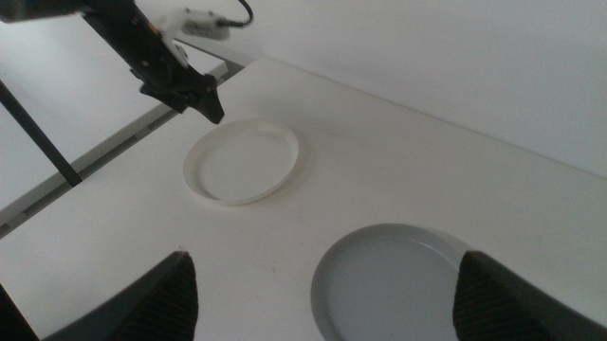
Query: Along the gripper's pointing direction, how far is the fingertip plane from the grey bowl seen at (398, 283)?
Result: About 32.7 cm.
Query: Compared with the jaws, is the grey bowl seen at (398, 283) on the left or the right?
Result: Going by the photo, right.
